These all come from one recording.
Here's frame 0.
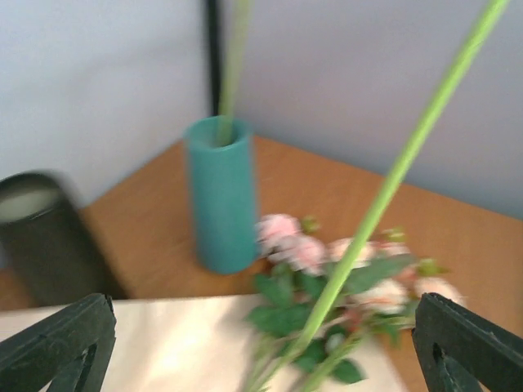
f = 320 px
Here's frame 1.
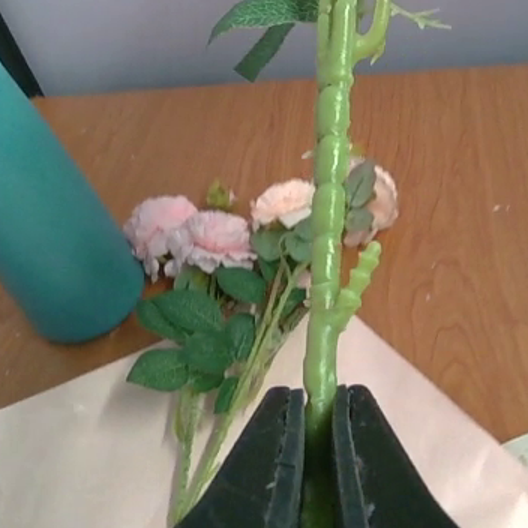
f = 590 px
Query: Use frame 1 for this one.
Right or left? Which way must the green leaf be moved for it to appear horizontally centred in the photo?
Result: Right.
